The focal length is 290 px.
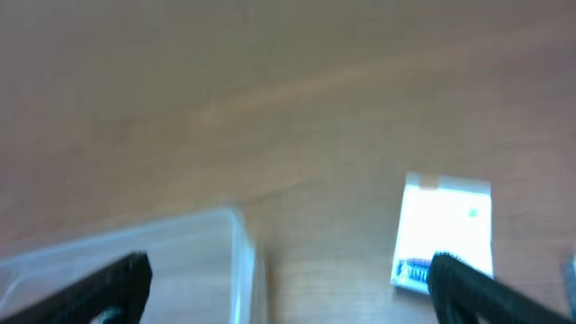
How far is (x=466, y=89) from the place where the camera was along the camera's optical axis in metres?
0.424

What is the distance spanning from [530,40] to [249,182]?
48.3 centimetres

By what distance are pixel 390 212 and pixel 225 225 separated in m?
0.213

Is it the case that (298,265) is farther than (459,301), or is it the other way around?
(298,265)

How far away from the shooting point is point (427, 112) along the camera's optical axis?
419 mm

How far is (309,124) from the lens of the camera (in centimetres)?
47.0

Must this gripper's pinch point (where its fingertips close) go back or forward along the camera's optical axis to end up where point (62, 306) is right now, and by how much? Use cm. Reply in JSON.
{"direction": "back", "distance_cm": 3.4}

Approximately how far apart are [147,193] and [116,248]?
0.094 m

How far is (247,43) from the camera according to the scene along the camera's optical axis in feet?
1.712

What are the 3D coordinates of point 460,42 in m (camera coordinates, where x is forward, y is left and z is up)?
(0.488, -0.295, 0.199)

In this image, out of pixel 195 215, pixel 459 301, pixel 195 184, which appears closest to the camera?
pixel 459 301

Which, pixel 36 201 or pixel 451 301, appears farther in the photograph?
pixel 36 201

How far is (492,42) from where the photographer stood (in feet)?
1.536

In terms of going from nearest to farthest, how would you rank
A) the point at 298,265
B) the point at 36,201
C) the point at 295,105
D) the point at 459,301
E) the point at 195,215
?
the point at 459,301, the point at 298,265, the point at 195,215, the point at 295,105, the point at 36,201

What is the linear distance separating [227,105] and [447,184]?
399mm

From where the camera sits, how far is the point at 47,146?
664mm

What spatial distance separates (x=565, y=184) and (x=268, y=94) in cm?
43.3

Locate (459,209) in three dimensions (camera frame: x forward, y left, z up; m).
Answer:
(0.289, -0.173, -0.048)

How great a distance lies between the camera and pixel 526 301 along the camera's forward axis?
0.061 m

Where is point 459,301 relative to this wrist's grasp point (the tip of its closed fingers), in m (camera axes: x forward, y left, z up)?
(-0.018, -0.047, -0.003)

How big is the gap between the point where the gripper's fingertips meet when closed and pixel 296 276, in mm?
252

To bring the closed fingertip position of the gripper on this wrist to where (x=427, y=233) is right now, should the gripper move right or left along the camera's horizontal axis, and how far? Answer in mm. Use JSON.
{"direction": "right", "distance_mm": 139}

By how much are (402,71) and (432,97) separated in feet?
0.261

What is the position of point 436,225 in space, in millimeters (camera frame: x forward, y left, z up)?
(285, -148, -63)

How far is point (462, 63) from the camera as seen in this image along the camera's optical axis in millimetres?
458

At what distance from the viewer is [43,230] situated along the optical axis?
0.490 meters
